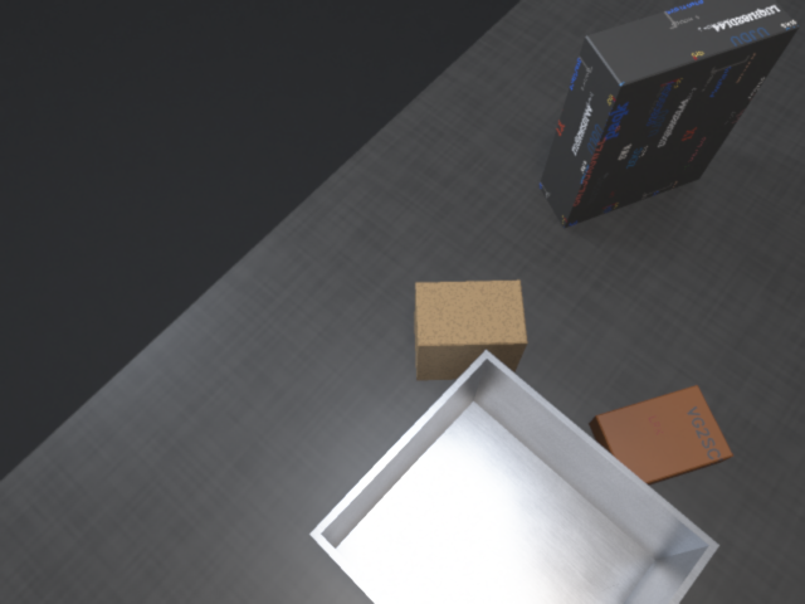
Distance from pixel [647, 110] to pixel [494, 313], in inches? 5.8
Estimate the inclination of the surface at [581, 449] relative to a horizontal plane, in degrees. 90
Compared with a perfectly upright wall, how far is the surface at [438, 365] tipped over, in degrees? 0
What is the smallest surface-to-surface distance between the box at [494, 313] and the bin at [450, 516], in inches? 0.4
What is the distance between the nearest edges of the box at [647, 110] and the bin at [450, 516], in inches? 5.7
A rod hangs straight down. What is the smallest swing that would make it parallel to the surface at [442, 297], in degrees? 90
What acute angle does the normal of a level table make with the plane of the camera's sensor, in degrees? 64
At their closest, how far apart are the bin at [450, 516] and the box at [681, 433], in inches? 0.5
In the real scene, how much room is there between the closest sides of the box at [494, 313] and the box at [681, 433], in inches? 2.2
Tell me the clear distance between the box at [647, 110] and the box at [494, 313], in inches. 3.4
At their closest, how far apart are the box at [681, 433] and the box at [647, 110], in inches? 5.4
